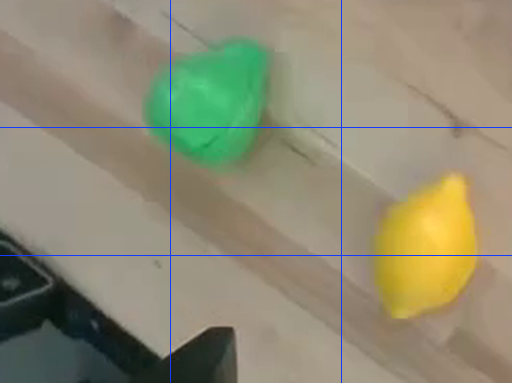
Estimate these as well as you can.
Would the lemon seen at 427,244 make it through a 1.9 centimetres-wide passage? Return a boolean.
false
